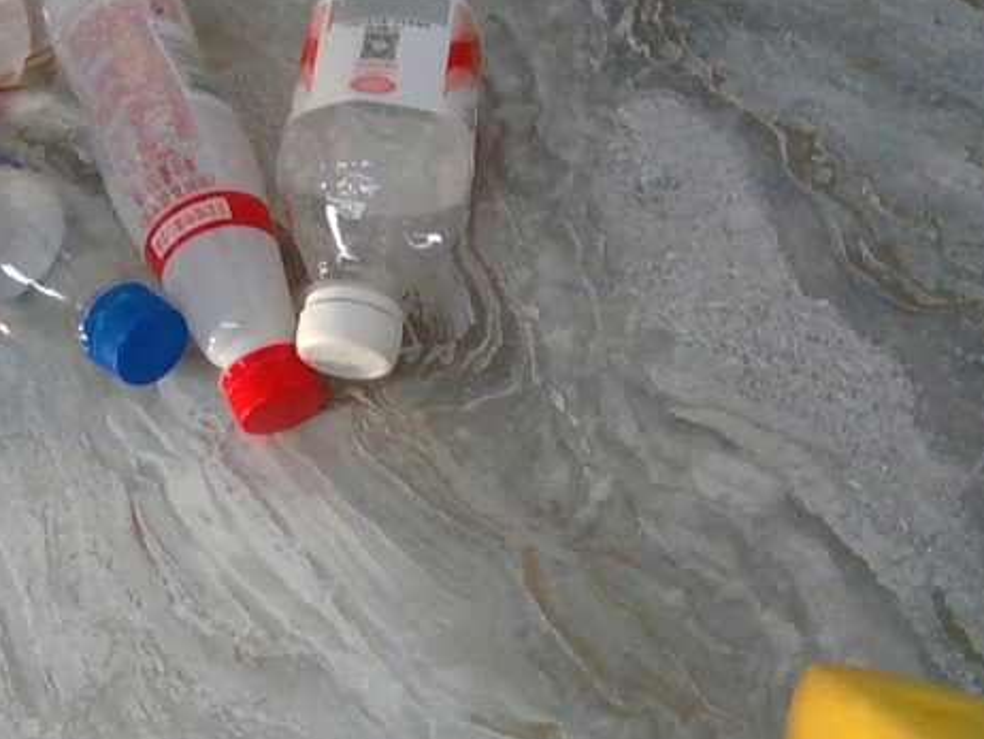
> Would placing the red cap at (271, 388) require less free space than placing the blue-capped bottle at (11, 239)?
Yes
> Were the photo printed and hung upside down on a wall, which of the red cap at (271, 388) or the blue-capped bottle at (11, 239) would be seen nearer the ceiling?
The red cap
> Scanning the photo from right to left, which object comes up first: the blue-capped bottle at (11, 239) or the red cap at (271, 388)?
The red cap
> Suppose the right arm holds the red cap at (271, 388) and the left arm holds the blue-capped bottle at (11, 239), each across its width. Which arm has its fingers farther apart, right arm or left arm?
Left arm
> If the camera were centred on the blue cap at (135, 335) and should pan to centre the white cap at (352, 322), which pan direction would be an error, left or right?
Left
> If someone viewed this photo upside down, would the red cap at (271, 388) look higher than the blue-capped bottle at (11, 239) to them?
Yes
